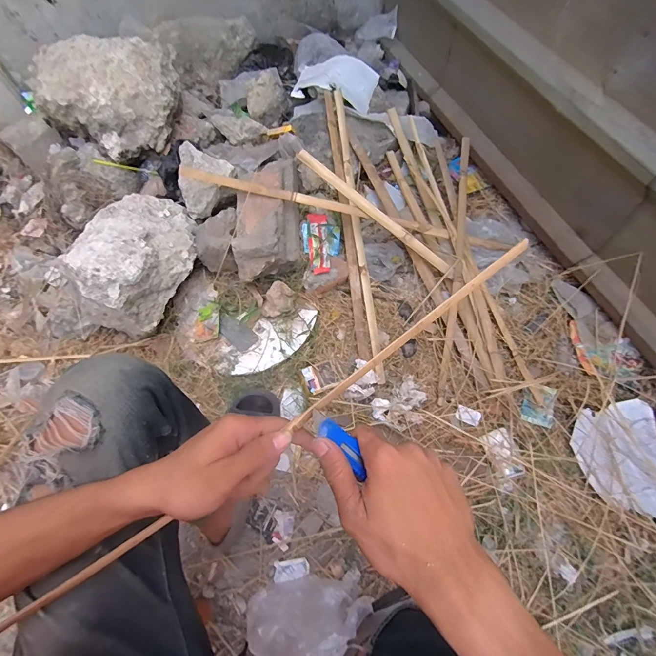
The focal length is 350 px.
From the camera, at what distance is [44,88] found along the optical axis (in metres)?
0.94

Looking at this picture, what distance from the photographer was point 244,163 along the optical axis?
102.9 cm

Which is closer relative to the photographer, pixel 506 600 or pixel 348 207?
pixel 506 600

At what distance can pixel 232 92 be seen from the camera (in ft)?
3.88

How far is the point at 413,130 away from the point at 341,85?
29.9 cm

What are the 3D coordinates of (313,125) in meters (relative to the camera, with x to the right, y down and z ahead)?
(-0.044, -0.635, 1.094)

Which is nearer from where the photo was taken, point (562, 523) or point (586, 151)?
point (562, 523)

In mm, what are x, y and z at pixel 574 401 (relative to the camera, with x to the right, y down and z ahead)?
(548, 164, 772)

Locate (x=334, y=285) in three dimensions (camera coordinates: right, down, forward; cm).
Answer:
(1.9, -11.5, 94.3)

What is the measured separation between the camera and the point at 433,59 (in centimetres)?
112.2

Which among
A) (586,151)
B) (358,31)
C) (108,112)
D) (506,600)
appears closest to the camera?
(506,600)

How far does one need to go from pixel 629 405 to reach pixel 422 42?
1234 mm

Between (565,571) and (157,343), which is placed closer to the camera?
(565,571)

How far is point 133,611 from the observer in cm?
36.2

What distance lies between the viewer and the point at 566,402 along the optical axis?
0.78 meters

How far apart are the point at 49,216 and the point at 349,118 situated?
0.95m

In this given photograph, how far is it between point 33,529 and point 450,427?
71.7cm

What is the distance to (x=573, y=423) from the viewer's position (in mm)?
748

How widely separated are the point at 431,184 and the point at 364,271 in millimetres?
350

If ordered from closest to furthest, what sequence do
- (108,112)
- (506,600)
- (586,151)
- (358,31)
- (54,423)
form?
(506,600), (54,423), (586,151), (108,112), (358,31)

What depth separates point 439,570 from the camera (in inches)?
9.19

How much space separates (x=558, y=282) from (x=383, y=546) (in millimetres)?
880

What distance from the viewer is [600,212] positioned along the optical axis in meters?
0.77
